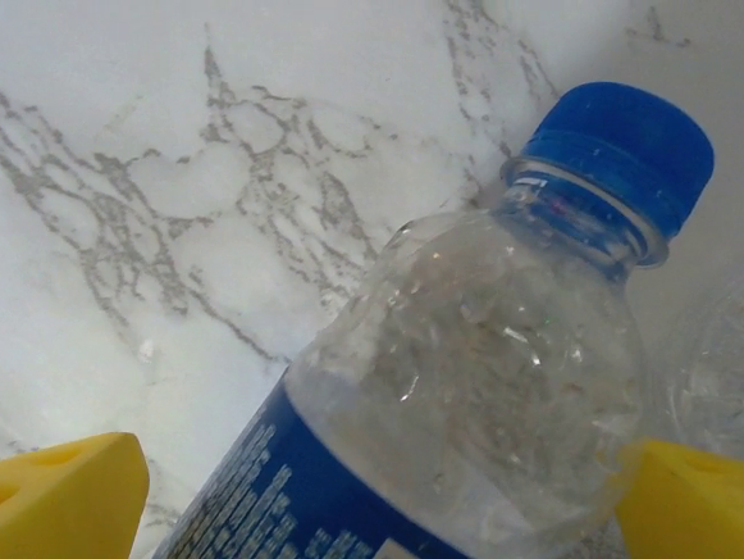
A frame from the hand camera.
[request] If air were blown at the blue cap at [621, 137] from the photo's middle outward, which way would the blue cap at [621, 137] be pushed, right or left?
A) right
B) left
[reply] A)
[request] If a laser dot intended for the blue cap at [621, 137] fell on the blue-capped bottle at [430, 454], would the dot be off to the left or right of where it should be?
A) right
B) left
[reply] B)
